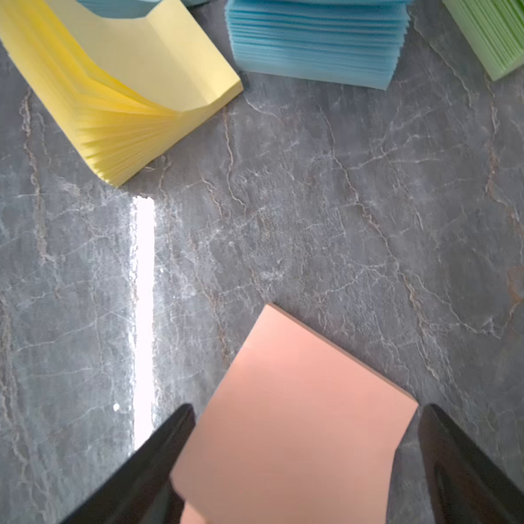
Query: camera to the pink page at column 319, row 406 distance pls
A) 4 cm
B) 6 cm
C) 12 cm
Result: C) 12 cm
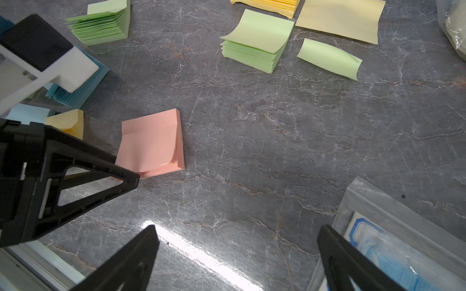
Query: camera to the green page at column 321, row 53 distance pls
A) 9 cm
B) 22 cm
C) 14 cm
Result: B) 22 cm
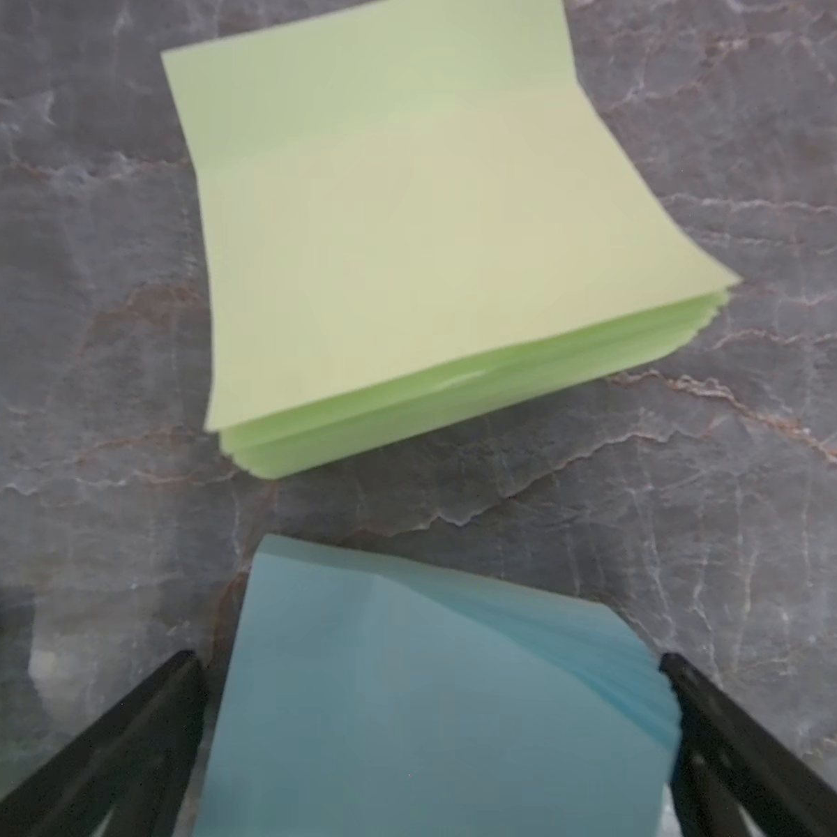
Query: camera to the green sheet at column 440, row 231 distance pls
A) 16 cm
B) 8 cm
Result: B) 8 cm
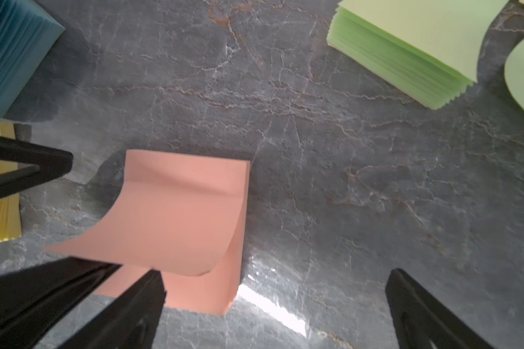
Query: camera to the green page at column 431, row 0 distance pls
A) 26 cm
B) 13 cm
C) 7 cm
Result: B) 13 cm
